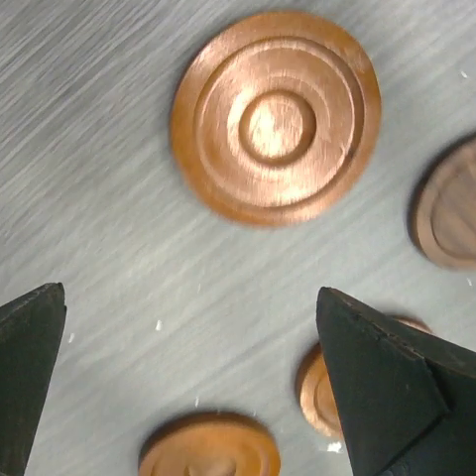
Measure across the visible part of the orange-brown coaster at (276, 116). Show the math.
Real size ≈ 10.9 cm
Edge pixels: (172, 118), (380, 118)
Size in the image = 380 - 172 = 208 px
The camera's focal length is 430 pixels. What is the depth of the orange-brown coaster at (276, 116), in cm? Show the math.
Distance from the camera = focal length · real size / size in the image = 430 · 10.9 / 208 = 22.5 cm
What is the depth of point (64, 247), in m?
0.25
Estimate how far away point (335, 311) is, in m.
0.13
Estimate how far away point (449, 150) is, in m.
0.24
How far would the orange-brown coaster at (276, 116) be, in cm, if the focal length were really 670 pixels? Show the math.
Distance from the camera = focal length · real size / size in the image = 670 · 10.9 / 208 = 35.1 cm
